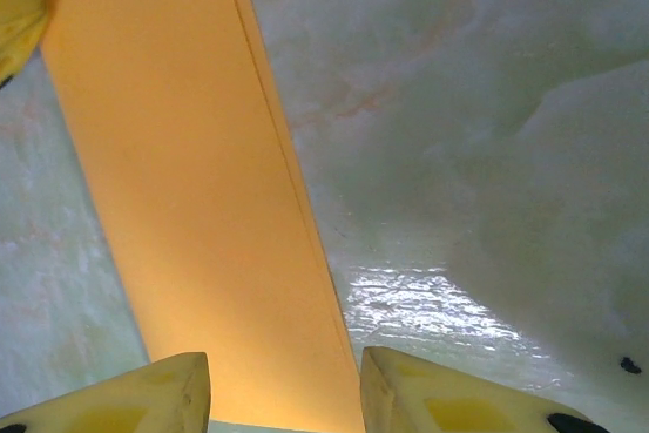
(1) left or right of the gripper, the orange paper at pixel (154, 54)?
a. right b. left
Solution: b.
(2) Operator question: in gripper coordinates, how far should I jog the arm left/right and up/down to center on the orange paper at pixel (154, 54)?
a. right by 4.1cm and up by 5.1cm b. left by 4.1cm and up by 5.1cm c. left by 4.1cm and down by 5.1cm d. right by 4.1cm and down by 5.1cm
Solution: b.
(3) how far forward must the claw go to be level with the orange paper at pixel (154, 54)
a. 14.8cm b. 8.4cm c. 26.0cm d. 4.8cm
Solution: b.
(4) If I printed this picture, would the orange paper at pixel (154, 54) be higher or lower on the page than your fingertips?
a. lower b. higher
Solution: b.
